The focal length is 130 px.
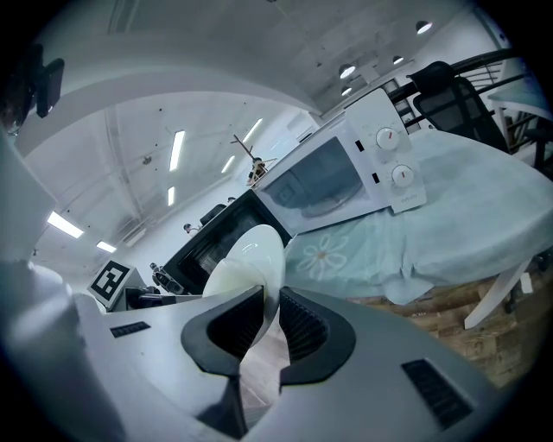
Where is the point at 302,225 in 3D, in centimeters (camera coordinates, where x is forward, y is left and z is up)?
(43.5, -9.4, -2.0)

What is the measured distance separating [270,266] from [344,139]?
276mm

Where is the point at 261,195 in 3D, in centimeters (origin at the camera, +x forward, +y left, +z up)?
(43.0, 4.6, 8.1)

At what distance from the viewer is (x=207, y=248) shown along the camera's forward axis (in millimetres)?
324

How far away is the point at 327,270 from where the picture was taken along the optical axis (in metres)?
0.275

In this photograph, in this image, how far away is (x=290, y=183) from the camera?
1.171ft

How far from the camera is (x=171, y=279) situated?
0.826 feet

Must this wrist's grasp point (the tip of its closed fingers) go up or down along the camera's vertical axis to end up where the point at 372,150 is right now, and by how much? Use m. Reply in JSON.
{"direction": "up", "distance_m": 0.184}

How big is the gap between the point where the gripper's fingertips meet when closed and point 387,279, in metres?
0.226

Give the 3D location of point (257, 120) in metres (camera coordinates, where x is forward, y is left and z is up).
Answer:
(3.969, 0.607, 3.545)

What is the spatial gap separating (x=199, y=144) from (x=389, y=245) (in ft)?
15.044

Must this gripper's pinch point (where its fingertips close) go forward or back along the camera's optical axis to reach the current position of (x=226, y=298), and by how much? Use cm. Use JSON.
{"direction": "back", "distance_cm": 2.9}

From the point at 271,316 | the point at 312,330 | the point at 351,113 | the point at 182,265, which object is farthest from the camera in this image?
the point at 182,265

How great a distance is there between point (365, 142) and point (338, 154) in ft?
0.210

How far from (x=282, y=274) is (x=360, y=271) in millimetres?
198

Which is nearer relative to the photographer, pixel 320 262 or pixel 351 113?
pixel 351 113

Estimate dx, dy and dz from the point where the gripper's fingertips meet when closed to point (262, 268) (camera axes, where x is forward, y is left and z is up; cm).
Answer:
(1.2, 0.5, 0.7)

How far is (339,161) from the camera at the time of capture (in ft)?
0.857

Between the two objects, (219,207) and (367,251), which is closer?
(367,251)

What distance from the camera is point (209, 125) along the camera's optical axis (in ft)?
9.664

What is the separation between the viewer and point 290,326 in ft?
0.273

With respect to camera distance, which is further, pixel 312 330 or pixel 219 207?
pixel 219 207

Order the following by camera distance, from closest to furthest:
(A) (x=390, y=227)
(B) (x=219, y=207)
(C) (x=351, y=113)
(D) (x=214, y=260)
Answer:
(C) (x=351, y=113)
(A) (x=390, y=227)
(D) (x=214, y=260)
(B) (x=219, y=207)

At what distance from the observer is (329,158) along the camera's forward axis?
0.877 feet

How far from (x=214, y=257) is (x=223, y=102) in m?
3.978

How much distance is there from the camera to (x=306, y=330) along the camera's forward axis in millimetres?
68

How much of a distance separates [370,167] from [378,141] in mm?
69
